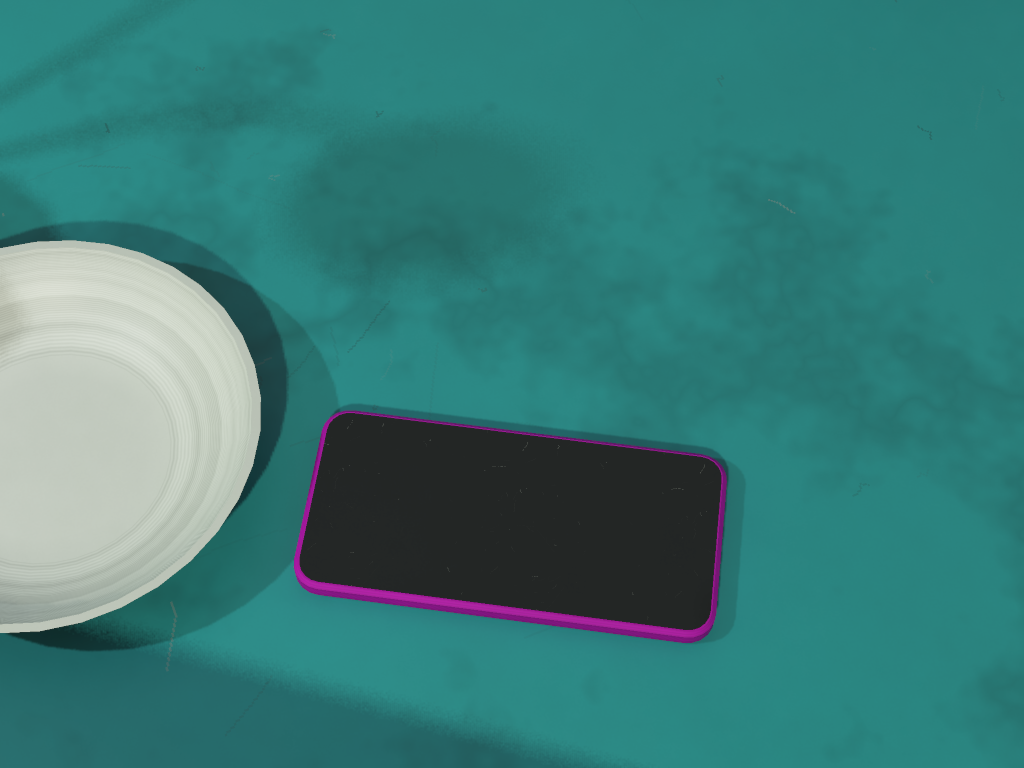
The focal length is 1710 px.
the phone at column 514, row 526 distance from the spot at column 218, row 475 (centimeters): 10.2
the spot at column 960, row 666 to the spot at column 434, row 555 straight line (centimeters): 17.8
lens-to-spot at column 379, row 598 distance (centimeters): 57.1
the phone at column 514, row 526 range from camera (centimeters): 58.1
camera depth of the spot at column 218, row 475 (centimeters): 58.1
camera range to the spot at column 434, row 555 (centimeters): 57.6
